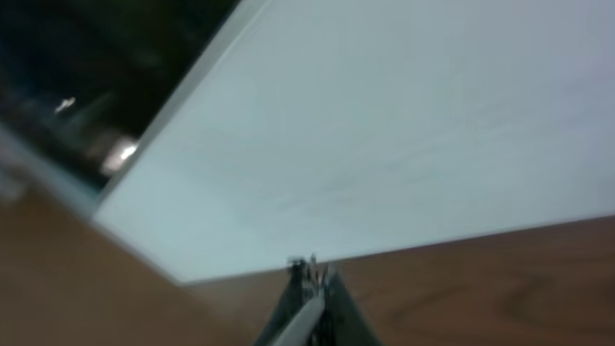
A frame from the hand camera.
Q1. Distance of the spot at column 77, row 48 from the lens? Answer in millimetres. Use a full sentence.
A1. The z-distance from the camera to the spot at column 77, row 48 is 869 mm.

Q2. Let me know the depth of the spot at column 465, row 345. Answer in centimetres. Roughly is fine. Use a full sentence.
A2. The spot at column 465, row 345 sits 32 cm from the camera.

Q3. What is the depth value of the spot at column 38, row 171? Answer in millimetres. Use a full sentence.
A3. The depth of the spot at column 38, row 171 is 994 mm.

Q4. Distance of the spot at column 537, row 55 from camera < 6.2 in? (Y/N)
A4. N

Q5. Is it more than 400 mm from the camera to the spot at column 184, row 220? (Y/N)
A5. Y

